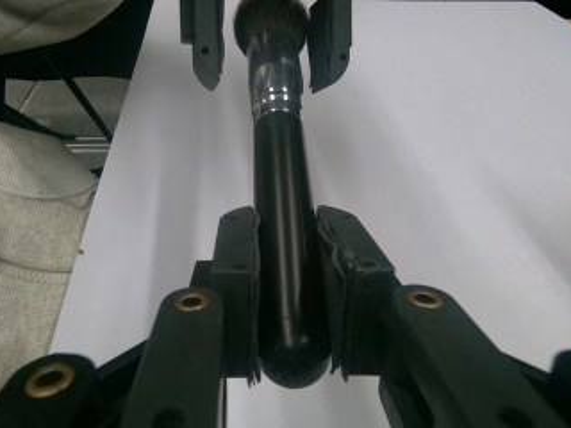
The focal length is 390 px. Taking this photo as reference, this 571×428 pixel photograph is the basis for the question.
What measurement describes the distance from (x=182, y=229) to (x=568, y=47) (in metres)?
0.466

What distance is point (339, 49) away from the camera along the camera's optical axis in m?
0.167

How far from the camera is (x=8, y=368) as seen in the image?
170mm

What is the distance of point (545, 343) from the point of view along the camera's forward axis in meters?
0.185

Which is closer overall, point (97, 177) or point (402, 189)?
point (402, 189)

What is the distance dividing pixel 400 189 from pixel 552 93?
0.219 metres

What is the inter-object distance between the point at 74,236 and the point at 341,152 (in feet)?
0.614

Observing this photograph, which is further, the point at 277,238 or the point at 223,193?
the point at 223,193

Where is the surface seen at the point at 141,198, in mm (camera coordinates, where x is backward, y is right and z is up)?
(-222, -85, 9)

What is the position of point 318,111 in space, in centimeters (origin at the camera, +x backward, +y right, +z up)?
(-30.7, 2.5, 8.0)

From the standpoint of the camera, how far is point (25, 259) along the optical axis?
0.698ft

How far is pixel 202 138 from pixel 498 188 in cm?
19.8

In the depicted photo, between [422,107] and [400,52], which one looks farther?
[400,52]

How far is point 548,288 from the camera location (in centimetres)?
20.7

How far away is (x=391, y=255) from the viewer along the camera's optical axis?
21.1 cm

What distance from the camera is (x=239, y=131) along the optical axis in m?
0.279

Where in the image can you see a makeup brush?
[282,222]

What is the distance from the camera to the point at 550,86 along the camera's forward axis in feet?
1.220
